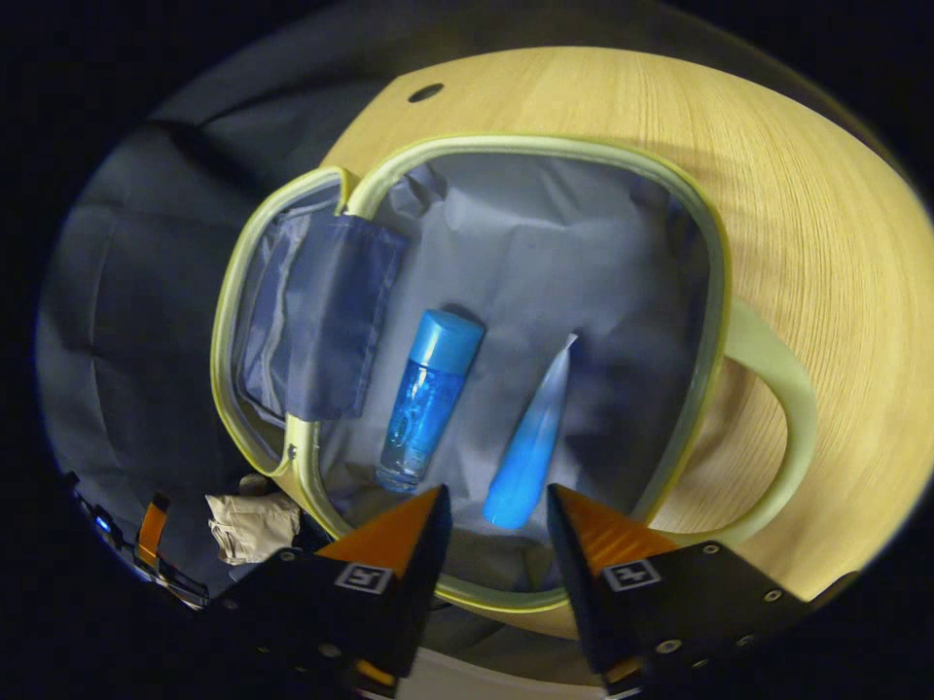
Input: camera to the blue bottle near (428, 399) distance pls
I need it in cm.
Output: 18.0 cm
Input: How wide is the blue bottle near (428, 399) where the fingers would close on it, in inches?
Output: 1.4 in
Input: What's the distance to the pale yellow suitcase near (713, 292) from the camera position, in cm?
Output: 9.5 cm
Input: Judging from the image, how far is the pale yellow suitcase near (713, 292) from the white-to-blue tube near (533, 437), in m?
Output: 0.115 m
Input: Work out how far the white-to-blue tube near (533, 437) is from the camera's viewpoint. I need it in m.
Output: 0.154 m
